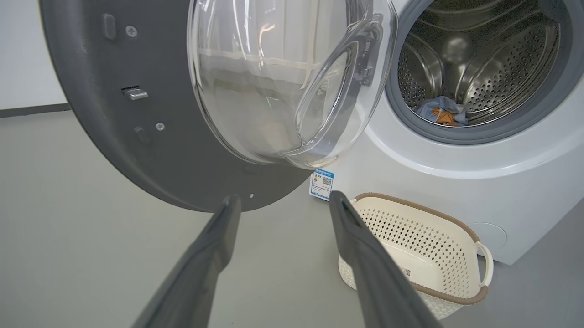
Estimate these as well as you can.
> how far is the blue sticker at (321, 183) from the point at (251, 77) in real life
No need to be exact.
506 millimetres
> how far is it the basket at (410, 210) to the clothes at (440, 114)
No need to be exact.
268 millimetres
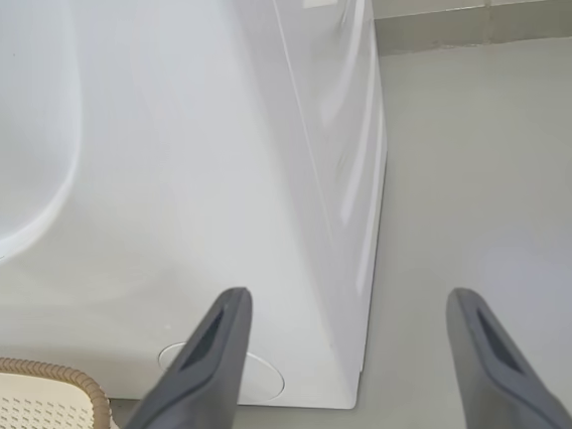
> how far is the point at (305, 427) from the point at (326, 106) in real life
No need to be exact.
283 millimetres
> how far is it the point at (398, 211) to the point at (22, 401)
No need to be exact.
434 millimetres
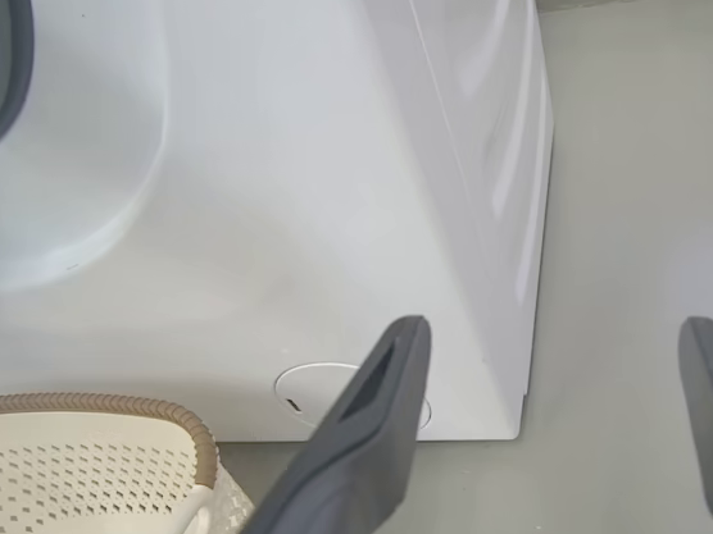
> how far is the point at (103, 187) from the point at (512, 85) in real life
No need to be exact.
272 millimetres
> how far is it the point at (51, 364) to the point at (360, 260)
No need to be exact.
267 millimetres
